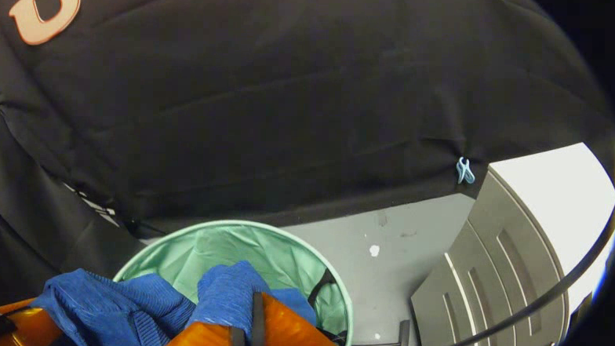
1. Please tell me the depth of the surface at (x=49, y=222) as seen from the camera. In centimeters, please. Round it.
55 cm
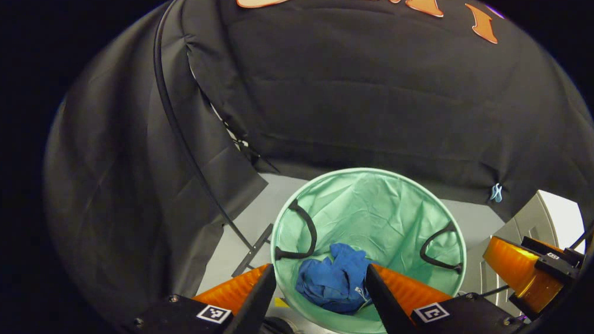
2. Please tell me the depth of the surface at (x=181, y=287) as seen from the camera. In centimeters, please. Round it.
56 cm
